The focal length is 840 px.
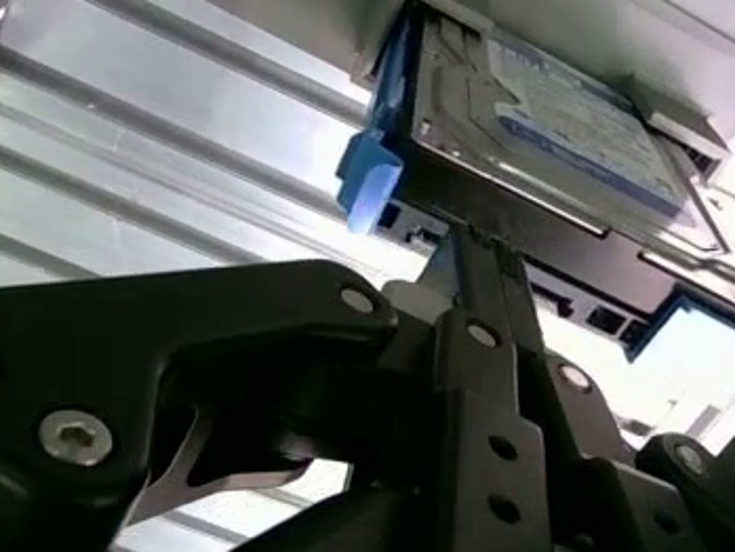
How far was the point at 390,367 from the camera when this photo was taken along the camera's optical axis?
0.367 ft

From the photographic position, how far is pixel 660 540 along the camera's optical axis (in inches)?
3.41

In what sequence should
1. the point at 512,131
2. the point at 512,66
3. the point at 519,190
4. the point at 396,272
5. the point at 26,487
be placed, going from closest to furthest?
the point at 26,487
the point at 519,190
the point at 512,131
the point at 512,66
the point at 396,272

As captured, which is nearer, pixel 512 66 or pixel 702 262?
pixel 702 262

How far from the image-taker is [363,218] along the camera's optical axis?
166 mm

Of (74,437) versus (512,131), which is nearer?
(74,437)

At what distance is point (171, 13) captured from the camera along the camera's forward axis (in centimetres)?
31.5

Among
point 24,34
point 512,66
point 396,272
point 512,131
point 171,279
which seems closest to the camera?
point 171,279

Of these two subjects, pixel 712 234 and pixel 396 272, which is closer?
pixel 712 234

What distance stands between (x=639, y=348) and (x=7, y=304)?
0.139m

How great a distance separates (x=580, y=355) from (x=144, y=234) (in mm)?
198

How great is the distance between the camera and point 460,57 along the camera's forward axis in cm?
23.2

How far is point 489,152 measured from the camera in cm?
18.0

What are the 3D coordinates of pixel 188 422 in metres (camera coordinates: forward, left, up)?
(0.100, 0.021, -0.018)

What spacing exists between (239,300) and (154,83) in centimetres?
24.6

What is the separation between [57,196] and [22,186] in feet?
0.048

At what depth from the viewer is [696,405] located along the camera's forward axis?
378mm

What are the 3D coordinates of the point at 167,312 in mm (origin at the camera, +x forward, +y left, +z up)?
(96, 23, -4)

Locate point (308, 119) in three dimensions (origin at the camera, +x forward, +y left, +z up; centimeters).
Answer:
(33.0, 2.2, 6.0)

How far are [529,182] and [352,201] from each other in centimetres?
3.9

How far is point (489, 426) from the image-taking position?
9.5 centimetres

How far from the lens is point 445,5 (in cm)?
26.2
